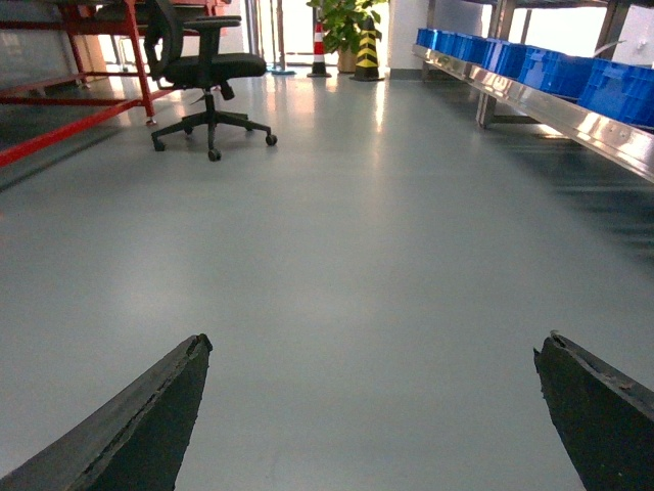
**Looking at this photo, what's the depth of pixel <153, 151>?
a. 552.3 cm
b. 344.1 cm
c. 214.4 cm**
c

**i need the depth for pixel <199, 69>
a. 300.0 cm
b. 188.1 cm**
b

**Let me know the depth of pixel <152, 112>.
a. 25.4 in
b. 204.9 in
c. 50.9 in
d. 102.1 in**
d

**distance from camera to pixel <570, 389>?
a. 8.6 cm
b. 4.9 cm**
a

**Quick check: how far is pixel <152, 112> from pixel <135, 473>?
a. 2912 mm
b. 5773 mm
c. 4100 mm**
a

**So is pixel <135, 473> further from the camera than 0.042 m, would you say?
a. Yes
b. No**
a

